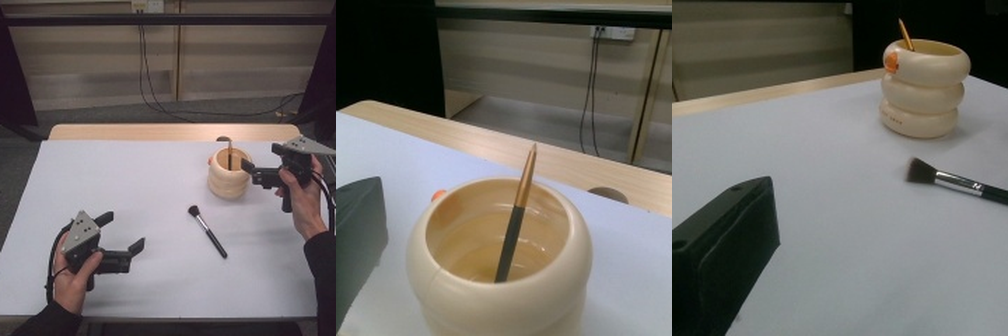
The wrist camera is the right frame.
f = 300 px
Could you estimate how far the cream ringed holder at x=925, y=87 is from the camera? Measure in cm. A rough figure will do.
32 centimetres.
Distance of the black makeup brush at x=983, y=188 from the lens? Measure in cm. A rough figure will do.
26 centimetres.
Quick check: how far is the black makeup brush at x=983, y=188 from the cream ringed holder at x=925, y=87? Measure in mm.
128 millimetres.
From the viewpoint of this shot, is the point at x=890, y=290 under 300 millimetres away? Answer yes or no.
Yes.
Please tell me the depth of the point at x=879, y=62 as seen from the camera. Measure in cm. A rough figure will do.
144 centimetres.
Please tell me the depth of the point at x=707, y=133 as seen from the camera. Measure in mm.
360 millimetres.
